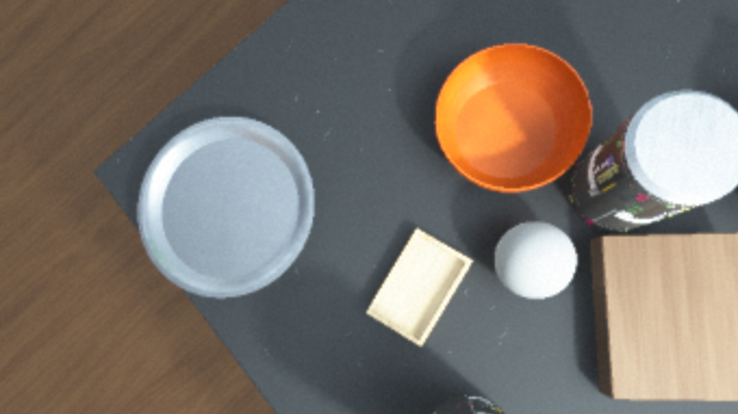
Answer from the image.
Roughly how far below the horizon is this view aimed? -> roughly 78 degrees
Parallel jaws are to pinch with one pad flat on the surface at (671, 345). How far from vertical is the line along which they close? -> roughly 0 degrees
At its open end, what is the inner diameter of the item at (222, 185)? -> roughly 0.147 m
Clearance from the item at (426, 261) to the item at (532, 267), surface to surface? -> roughly 0.018 m
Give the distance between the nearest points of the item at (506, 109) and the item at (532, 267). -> roughly 0.024 m
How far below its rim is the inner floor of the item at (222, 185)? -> roughly 0.011 m
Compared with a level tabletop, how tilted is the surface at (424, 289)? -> roughly 0 degrees
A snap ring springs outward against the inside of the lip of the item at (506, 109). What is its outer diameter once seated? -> roughly 0.111 m
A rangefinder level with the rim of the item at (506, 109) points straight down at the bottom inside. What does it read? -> roughly 0.032 m
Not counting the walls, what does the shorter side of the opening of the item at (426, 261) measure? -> roughly 0.043 m
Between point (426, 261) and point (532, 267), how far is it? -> roughly 0.089 m
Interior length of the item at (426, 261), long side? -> roughly 0.071 m
